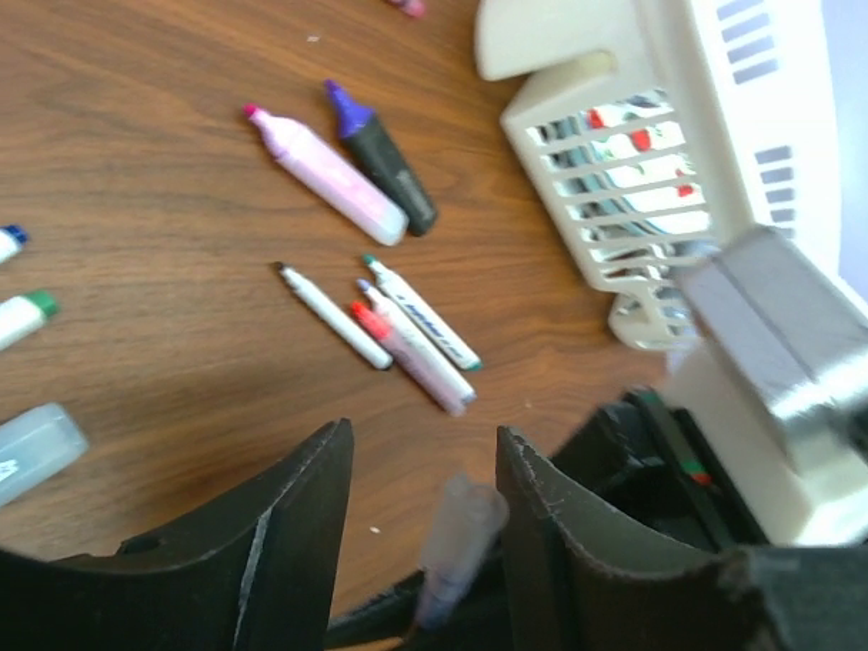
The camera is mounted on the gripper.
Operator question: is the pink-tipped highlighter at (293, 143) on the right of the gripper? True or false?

False.

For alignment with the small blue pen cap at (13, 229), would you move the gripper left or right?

Left.

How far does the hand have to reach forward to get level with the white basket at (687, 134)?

Approx. 22.4 cm.

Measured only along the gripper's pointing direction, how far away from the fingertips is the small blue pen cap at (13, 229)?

Approx. 7.9 cm.

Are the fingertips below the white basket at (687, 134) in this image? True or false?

True.

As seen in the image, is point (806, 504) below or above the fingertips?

Below.

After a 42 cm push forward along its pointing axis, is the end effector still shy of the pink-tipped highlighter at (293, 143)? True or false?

False.

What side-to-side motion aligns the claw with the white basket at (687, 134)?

Right by 14.6 cm.

